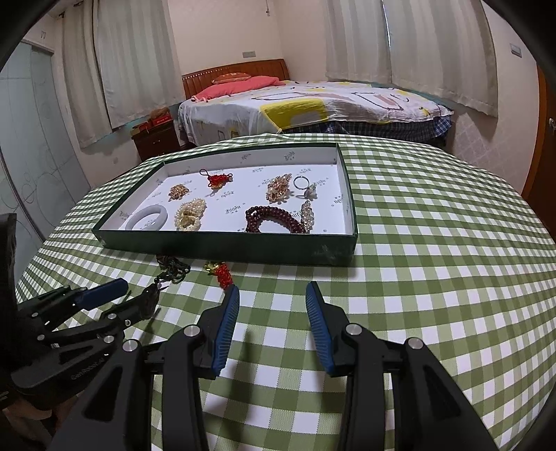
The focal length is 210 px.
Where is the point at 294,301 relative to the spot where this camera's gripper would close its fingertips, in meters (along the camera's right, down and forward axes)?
(0.017, 0.011, 0.026)

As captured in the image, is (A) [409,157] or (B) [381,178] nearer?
(B) [381,178]

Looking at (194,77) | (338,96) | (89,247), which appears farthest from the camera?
(194,77)

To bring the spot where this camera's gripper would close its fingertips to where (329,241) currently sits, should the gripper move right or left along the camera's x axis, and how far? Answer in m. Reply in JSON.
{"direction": "right", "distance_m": 0.042}

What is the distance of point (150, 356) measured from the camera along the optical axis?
2.61 inches

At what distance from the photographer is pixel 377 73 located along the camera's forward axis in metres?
1.180

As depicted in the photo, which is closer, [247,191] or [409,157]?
[247,191]

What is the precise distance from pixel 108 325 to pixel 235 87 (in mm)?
2246

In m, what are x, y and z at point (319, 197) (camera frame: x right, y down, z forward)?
(0.058, -0.049, 0.249)

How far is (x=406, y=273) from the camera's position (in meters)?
0.154

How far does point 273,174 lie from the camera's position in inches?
12.16

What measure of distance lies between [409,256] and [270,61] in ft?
9.862

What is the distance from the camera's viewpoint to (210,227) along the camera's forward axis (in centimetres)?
23.5

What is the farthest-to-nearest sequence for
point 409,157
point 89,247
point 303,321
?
point 409,157 > point 89,247 > point 303,321

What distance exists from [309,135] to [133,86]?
2307mm

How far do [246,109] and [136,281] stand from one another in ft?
1.942

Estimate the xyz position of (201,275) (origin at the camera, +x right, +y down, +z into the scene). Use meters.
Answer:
(-0.064, 0.034, 0.186)

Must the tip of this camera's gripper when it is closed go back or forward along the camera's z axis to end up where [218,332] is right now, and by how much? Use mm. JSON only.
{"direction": "back", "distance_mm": 49}

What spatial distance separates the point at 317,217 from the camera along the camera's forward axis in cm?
22.2

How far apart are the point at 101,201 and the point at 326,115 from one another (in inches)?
27.08

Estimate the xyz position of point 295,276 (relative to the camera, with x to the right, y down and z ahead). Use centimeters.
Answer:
(2.0, 3.2, 17.2)

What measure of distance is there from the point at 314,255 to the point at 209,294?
0.093 metres

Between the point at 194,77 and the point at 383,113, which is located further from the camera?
the point at 194,77

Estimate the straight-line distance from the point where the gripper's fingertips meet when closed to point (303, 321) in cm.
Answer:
3.3

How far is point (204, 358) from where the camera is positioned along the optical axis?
0.218 feet

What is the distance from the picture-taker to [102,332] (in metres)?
0.092

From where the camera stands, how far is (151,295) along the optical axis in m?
0.161
